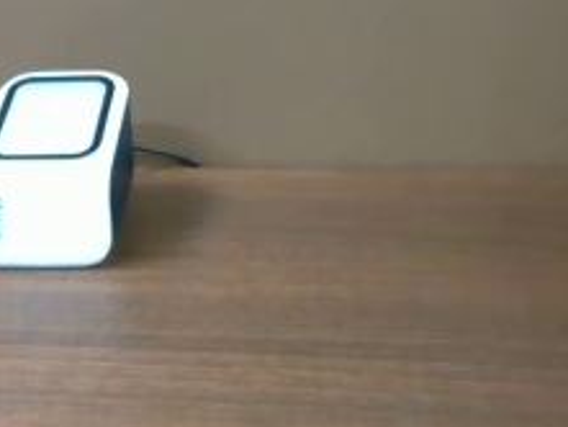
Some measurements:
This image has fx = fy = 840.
Question: What's the distance to pixel [93, 101] from the camera position? [centimeters] Digits only.
Answer: 54.5

Question: what depth is pixel [543, 261] at
[centimeters] Digits only.
Answer: 50.5

Question: How far into the scene is pixel [317, 45], counting from the camera? [centimeters] Digits only.
Answer: 59.8

Question: What's the distance to pixel [301, 1] from the camera position? [centimeters] Digits only.
Answer: 58.4

Question: Checking: how far is pixel [476, 304] from my camera right now? [centimeters] Digits only.
Answer: 46.4

Question: What's the as-the-crow-flies distance from pixel [317, 45] to pixel [183, 284]? [centimeters] Digits only.
Answer: 21.1

Question: What's the camera depth reading for pixel [183, 284]? [centimeters] Digits only.
Answer: 49.3

Question: depth from camera for pixel [86, 178]
[centimeters] Digits only.
Answer: 49.7

